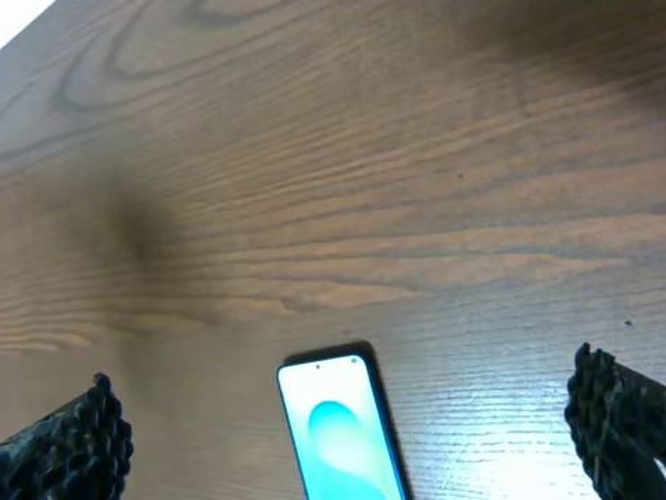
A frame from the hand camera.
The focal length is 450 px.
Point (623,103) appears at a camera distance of 21.5 cm.
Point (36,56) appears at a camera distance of 47.1 cm.
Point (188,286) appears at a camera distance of 36.9 cm.
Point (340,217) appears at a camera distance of 29.5 cm.
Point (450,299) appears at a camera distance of 26.1 cm.
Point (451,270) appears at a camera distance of 26.0 cm.
